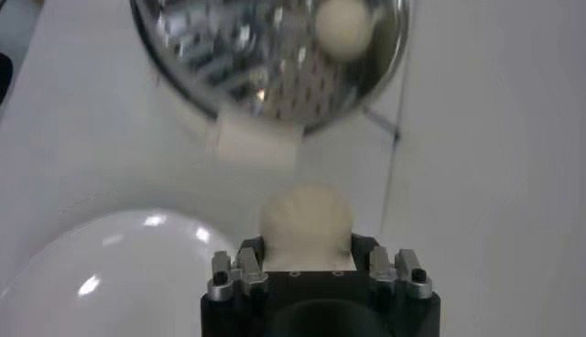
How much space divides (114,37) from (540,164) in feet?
2.61

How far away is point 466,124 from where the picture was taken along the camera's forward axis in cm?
58.9

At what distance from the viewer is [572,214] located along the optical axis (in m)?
0.60

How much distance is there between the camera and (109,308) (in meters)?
0.40

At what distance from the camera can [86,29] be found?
1.353 ft

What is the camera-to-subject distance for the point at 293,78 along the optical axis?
1.198 feet

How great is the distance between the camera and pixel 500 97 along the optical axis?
593 mm

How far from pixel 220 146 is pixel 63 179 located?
0.847 feet

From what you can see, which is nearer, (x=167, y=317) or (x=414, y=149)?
(x=167, y=317)

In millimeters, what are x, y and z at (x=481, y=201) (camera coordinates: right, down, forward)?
(359, 54, 579)

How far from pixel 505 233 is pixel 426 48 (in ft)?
1.28

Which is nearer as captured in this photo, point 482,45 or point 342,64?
point 342,64

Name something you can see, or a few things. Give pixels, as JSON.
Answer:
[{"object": "bun", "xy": [307, 217]}]

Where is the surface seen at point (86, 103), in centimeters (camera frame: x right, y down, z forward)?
(-28.4, -9.7, 40.6)

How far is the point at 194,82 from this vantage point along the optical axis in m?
0.31

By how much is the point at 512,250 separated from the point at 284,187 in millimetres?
449

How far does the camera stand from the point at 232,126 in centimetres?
27.9

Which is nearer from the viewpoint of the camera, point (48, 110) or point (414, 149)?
point (48, 110)
